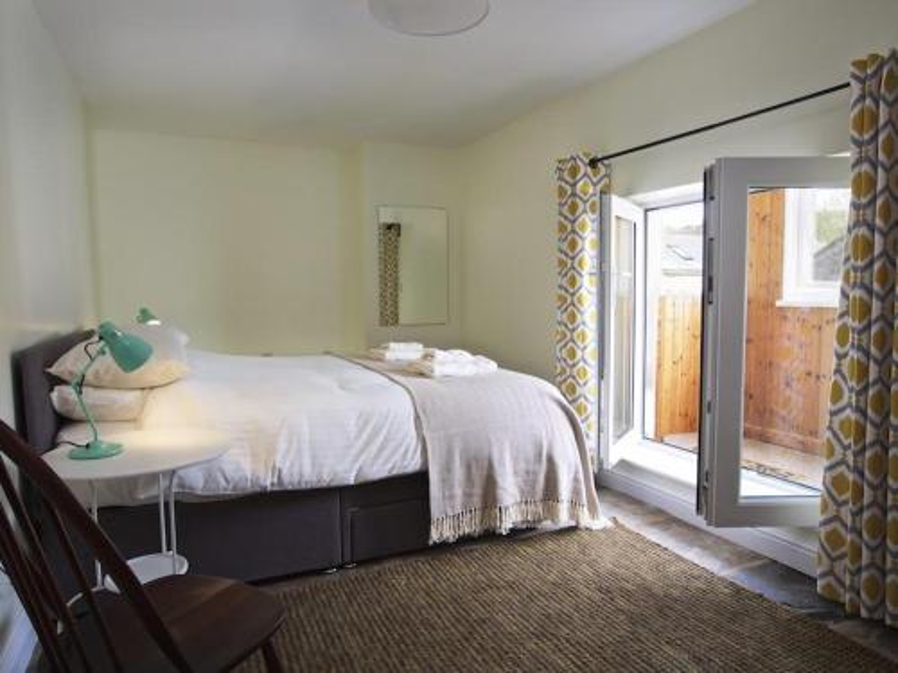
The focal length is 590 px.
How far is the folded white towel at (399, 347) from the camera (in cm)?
368.8
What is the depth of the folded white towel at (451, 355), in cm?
309.4
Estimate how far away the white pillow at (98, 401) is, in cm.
240.4
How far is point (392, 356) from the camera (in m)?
3.605
